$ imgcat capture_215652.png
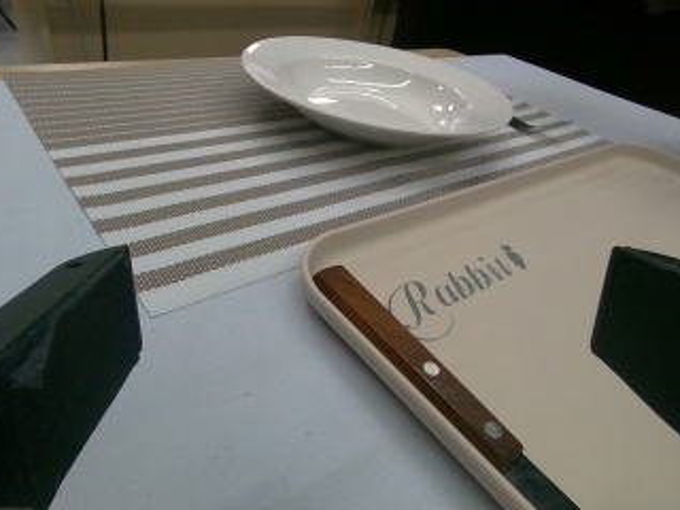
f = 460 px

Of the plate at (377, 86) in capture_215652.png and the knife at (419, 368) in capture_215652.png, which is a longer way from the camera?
plate
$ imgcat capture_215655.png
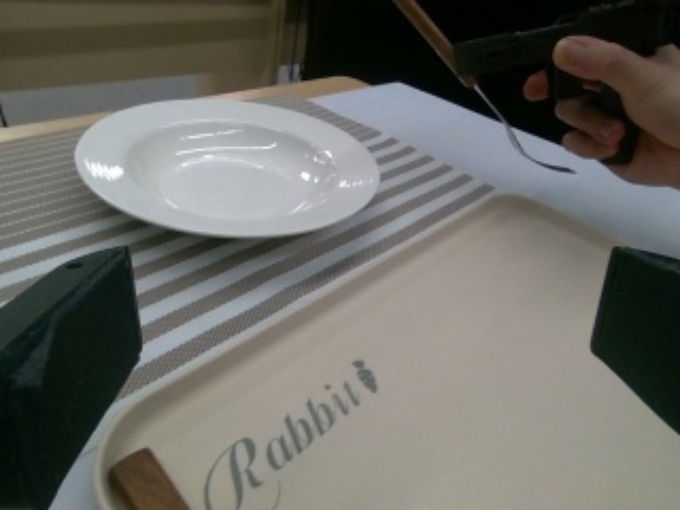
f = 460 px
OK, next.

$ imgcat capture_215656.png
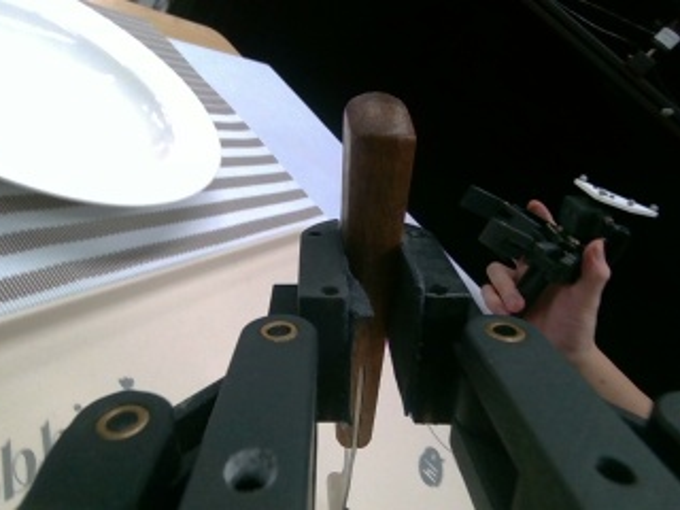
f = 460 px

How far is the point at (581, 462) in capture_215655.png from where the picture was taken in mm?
214
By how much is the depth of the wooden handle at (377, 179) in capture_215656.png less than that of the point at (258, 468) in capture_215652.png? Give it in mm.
50
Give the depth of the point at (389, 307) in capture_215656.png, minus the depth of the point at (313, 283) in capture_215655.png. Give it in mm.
-185
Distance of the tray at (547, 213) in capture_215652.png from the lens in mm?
302
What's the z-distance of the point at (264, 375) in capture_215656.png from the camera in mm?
63
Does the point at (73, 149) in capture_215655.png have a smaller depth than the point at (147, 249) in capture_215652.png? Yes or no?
no
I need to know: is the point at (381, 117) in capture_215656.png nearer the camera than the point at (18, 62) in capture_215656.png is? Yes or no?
yes
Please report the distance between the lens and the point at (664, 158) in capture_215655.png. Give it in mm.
339
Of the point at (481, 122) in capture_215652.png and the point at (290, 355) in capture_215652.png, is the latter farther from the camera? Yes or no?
no
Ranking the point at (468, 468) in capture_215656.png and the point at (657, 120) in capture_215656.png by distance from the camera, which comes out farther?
point at (657, 120) in capture_215656.png
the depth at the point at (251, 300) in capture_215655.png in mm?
265
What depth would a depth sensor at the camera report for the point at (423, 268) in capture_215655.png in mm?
314
